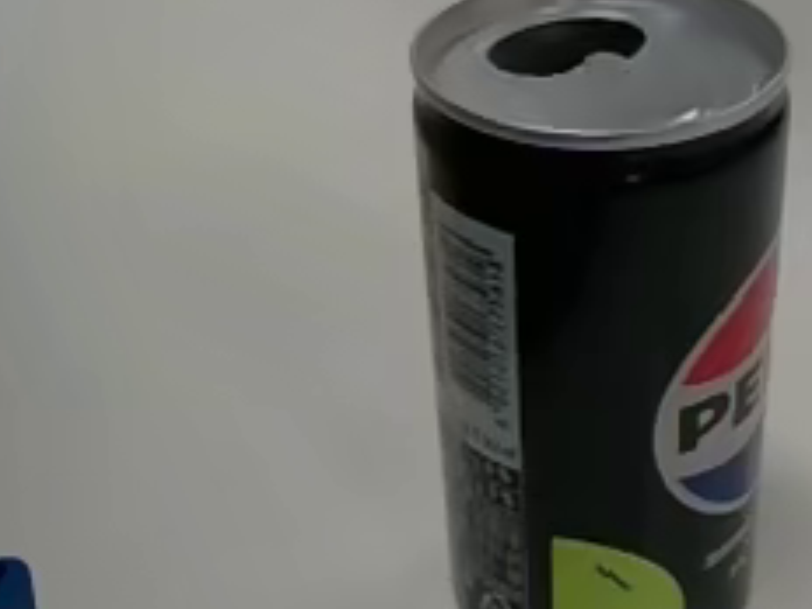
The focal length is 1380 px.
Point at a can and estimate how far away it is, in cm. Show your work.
Position in the image: (607, 327)
Edges: (432, 334), (771, 334)
Size in pixels = 771 − 432 = 339 px
Physical size ≈ 4.9 cm
Depth = focal length × physical size ÷ size in pixels = 1380 × 4.9 ÷ 339 = 19.9 cm
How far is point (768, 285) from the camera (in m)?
0.195
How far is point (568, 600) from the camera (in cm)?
20.9
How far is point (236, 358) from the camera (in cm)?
30.0
